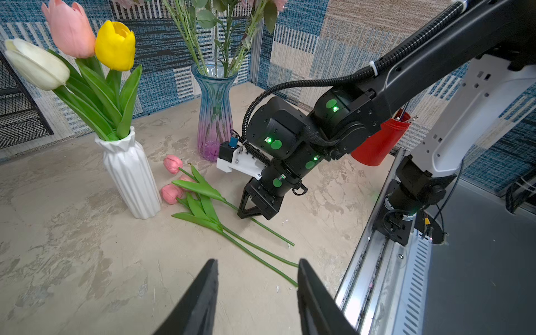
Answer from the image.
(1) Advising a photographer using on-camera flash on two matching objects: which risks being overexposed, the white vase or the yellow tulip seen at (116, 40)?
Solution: The yellow tulip.
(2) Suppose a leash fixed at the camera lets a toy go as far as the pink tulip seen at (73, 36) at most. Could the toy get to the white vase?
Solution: No.
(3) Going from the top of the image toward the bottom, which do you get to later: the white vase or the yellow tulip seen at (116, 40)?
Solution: The white vase.
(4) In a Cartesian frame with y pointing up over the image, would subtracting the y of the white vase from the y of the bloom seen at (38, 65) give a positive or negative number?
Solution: Positive.
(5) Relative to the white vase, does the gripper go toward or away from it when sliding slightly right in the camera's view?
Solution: Away from.
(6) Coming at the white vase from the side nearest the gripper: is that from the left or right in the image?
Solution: Right.
